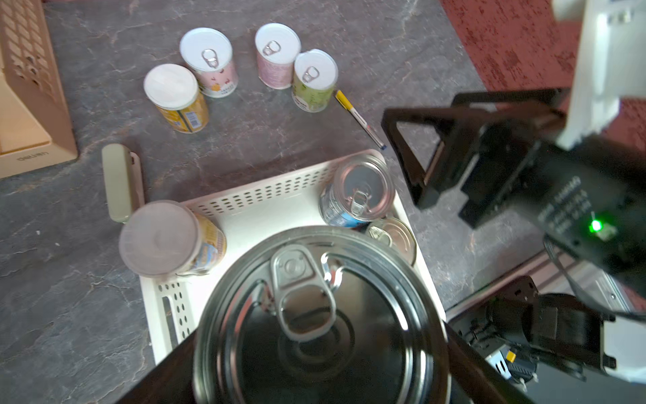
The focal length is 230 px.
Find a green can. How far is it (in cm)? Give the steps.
Pixel: (315, 65)
Opposite edges: (293, 78), (335, 82)
Apparent size = sqrt((335 - 293)**2 + (82 - 78)**2) = 42 px
Real size ~ 7.2 cm
Depth = focal length * real size / apparent size = 230 * 7.2 / 42 = 39.4 cm
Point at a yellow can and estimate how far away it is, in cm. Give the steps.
Pixel: (171, 87)
Opposite edges: (161, 112), (197, 82)
Apparent size = sqrt((197 - 161)**2 + (112 - 82)**2) = 47 px
Real size ~ 6.3 cm
Depth = focal length * real size / apparent size = 230 * 6.3 / 47 = 30.8 cm
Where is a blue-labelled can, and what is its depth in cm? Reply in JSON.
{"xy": [355, 199], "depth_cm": 29.4}
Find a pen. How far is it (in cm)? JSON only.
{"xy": [342, 98], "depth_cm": 44.6}
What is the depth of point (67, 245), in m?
0.312
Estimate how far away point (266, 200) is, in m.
0.368
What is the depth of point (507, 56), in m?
0.541
